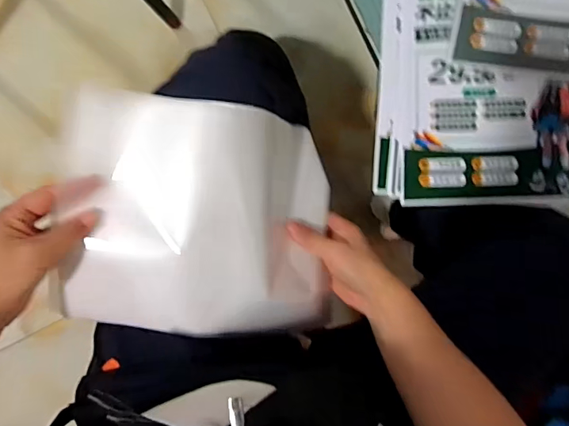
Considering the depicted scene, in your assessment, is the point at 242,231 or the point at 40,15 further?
the point at 40,15

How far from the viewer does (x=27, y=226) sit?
387 mm

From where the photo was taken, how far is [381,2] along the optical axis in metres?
0.496

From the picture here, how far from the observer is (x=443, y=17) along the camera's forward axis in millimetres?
497

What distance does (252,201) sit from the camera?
45.9 cm

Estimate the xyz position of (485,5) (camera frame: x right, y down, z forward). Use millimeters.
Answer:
(211, -219, 492)

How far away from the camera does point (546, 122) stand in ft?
1.695

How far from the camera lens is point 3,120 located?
905 millimetres

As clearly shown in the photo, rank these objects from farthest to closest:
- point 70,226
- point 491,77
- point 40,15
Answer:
1. point 40,15
2. point 491,77
3. point 70,226

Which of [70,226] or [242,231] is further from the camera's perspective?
[242,231]

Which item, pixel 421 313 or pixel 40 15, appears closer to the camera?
pixel 421 313

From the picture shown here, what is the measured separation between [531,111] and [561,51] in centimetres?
7.0

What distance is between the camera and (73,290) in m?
0.433

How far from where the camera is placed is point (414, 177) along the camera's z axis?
1.672 ft

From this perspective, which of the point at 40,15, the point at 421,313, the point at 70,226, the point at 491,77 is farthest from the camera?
the point at 40,15

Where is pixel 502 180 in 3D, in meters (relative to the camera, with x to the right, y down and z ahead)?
(0.240, -0.036, 0.517)

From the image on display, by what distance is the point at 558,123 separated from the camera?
519 mm

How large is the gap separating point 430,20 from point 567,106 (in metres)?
0.181

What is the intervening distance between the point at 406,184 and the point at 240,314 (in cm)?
22.5

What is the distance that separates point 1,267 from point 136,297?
12.1 centimetres

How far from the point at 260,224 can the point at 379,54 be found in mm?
222

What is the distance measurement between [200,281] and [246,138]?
14.6 centimetres

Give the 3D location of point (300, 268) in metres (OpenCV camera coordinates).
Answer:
(0.017, 0.058, 0.494)
